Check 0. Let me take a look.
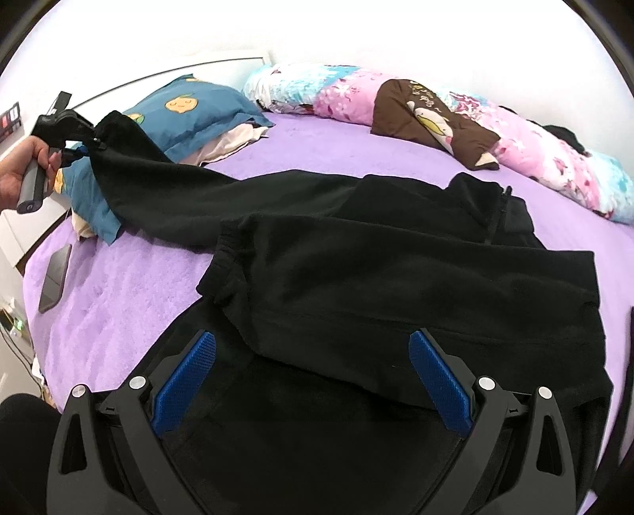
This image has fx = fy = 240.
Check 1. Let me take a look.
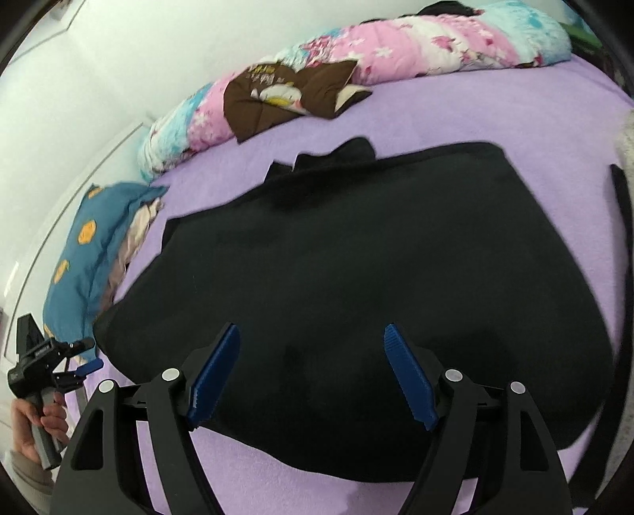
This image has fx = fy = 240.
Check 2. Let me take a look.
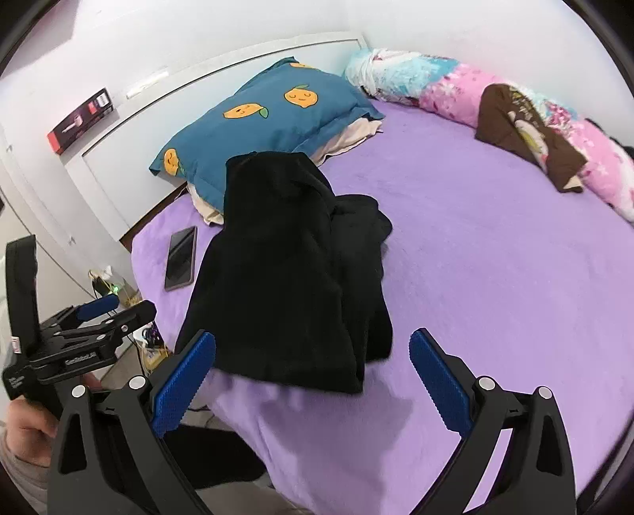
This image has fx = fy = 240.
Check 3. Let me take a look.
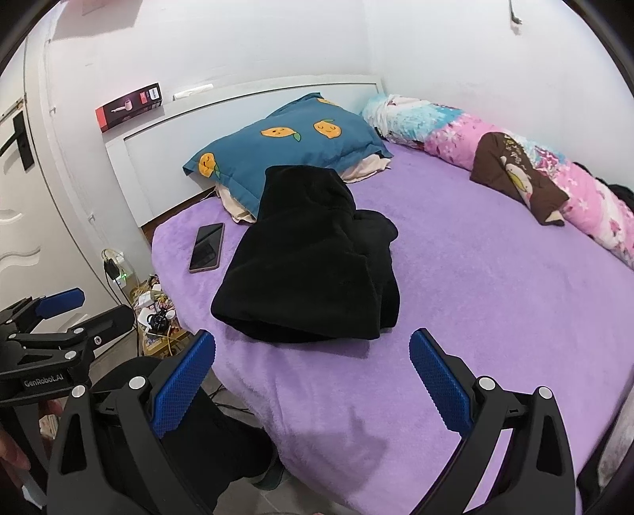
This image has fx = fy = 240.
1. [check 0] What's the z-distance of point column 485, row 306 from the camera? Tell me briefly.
That's 21.5 centimetres.
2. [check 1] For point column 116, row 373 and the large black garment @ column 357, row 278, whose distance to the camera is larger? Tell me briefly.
The farther one is point column 116, row 373.
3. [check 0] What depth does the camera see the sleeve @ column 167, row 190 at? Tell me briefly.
It's roughly 37.4 centimetres from the lens.
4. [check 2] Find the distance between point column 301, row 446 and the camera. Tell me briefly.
Point column 301, row 446 sits about 19.6 centimetres away.
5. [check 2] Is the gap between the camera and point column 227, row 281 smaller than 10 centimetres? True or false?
false
